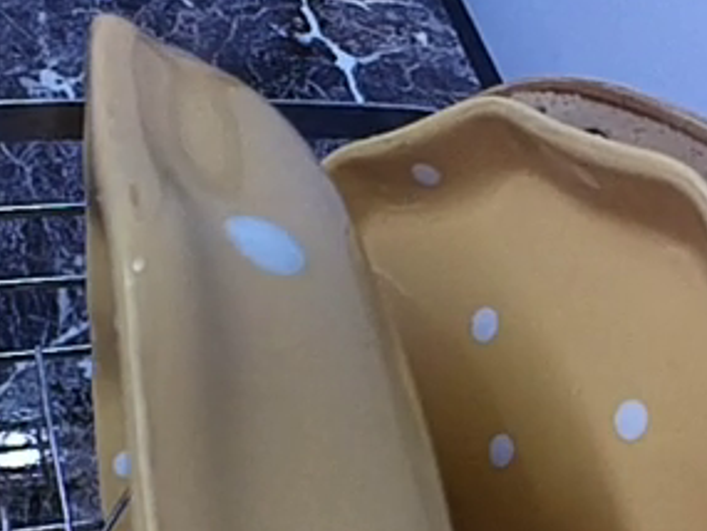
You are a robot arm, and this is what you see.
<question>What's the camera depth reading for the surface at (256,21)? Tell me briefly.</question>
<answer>Approximately 465mm.</answer>
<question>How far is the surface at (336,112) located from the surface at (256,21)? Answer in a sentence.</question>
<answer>I'd say 83mm.</answer>
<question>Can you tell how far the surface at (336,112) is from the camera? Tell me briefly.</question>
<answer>Close to 430mm.</answer>
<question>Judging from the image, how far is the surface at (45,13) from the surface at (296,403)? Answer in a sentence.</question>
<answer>It comes to 405mm.</answer>
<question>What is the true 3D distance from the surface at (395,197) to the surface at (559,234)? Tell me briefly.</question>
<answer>About 46mm.</answer>
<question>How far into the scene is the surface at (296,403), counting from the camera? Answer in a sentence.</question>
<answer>The camera is 70mm from the surface at (296,403).</answer>
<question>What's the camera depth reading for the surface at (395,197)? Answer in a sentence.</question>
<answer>The depth is 190mm.</answer>
